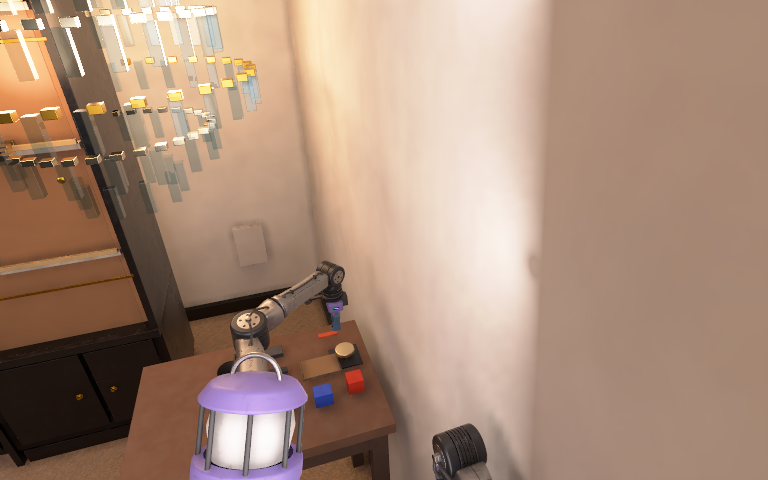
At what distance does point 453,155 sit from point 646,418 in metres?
0.452

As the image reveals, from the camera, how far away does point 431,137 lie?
807 mm

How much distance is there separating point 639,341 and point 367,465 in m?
1.930

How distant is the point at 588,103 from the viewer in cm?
42.4

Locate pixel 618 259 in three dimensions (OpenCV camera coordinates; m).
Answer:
(0.219, 0.018, 0.422)

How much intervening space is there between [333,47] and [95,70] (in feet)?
3.415

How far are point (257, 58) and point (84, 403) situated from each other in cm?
190.8

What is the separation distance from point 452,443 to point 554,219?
15.98 inches

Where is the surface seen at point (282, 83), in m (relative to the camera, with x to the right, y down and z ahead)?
(-0.574, -0.885, 2.559)

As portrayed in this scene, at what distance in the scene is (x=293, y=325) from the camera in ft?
9.708

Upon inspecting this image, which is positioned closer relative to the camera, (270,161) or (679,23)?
(679,23)

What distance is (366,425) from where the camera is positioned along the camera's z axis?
1.314 m

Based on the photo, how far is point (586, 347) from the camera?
49.1 centimetres

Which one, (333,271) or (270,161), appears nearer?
(333,271)

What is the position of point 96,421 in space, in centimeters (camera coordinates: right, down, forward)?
(-136.0, 85.9, 214.1)

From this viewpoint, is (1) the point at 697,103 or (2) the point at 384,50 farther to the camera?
(2) the point at 384,50

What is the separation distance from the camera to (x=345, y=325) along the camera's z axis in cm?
170.7

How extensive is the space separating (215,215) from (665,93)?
275.2 cm

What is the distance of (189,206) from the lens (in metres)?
2.721

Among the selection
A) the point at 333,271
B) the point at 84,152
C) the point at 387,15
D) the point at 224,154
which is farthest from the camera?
the point at 224,154

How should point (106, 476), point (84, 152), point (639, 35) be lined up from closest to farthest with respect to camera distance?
1. point (639, 35)
2. point (84, 152)
3. point (106, 476)

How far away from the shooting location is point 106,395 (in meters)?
2.092

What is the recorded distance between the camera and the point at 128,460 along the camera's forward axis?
1244 millimetres
